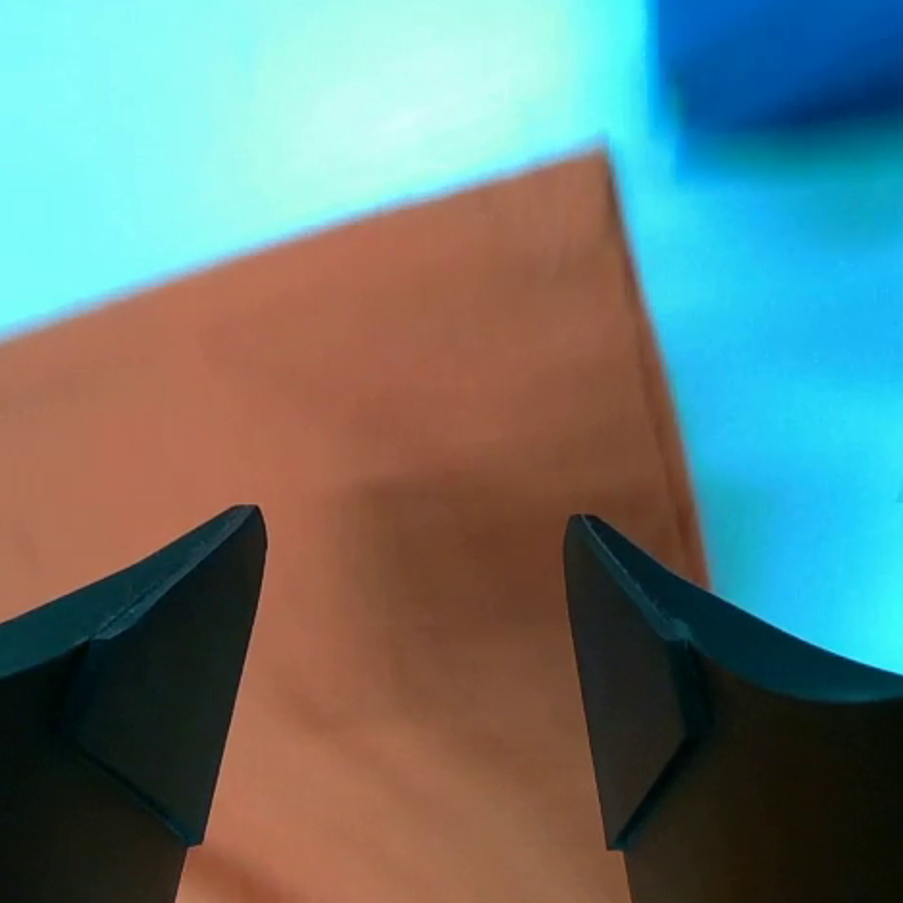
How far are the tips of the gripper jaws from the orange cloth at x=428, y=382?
Around 51 mm
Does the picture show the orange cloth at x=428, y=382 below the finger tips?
No
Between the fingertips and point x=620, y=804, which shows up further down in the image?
Point x=620, y=804
